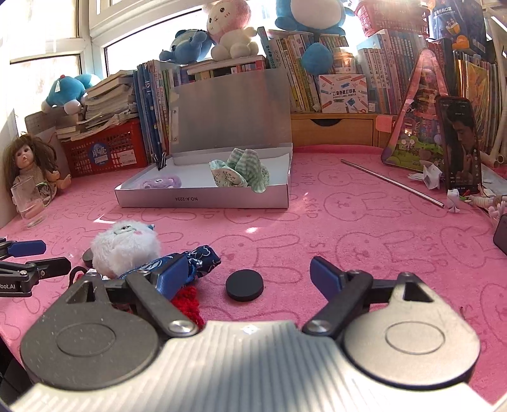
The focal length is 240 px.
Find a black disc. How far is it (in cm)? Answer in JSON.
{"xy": [243, 285], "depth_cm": 19.4}
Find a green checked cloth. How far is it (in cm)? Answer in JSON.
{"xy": [243, 169], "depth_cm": 32.3}
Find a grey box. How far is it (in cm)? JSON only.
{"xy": [243, 110], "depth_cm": 52.9}
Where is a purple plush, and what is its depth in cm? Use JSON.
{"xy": [168, 182], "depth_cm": 37.2}
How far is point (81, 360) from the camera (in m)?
0.034
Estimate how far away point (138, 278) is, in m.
0.082
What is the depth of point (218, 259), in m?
0.192
